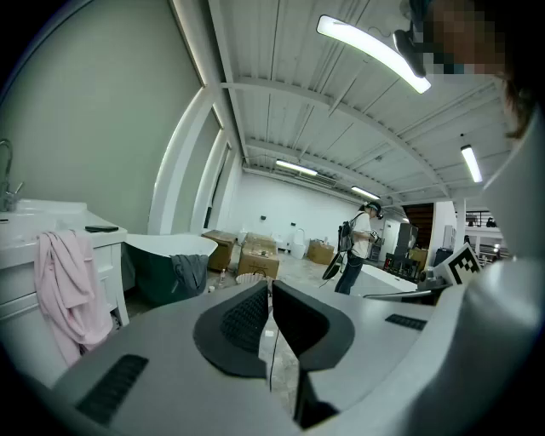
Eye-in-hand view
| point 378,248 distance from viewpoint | 4.54 m. |
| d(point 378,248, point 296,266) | 4.33 m. |
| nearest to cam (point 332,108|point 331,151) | Point 332,108. |
